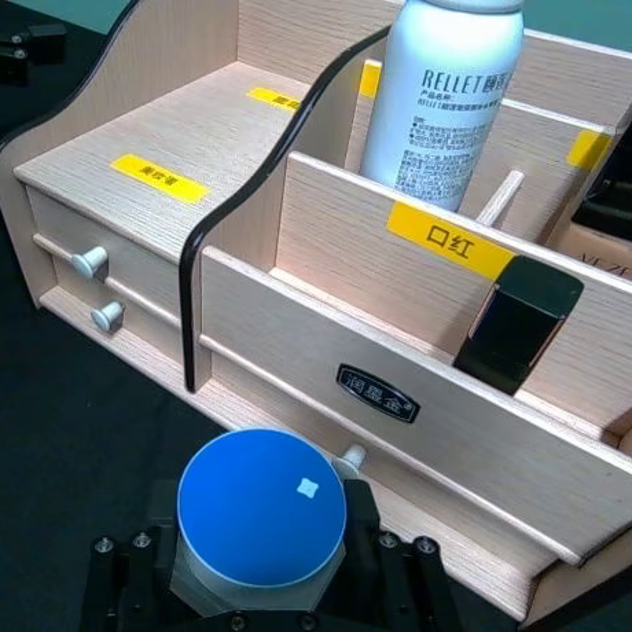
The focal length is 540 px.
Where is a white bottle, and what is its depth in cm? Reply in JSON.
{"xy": [454, 48], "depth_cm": 16.9}
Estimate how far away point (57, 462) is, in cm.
23.7
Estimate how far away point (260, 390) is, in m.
0.239
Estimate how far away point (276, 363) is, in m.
0.211
